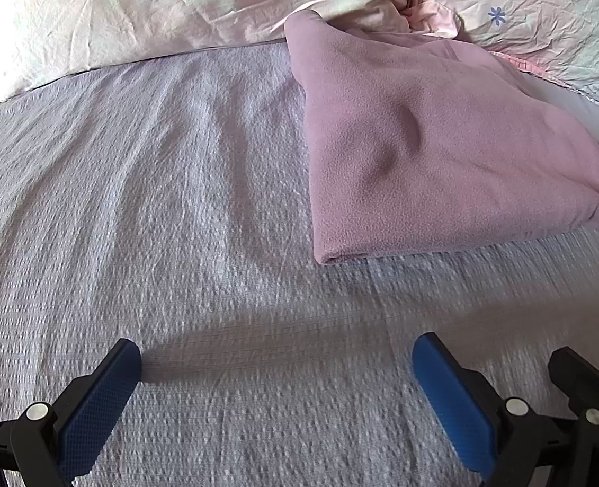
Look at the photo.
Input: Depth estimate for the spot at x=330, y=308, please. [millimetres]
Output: 125
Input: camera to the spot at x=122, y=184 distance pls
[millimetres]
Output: 157
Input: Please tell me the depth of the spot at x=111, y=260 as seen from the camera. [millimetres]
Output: 127
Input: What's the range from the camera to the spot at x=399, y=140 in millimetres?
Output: 137
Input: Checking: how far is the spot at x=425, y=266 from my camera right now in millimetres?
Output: 138
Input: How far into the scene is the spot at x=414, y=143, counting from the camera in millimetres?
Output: 139
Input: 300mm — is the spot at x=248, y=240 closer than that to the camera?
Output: yes
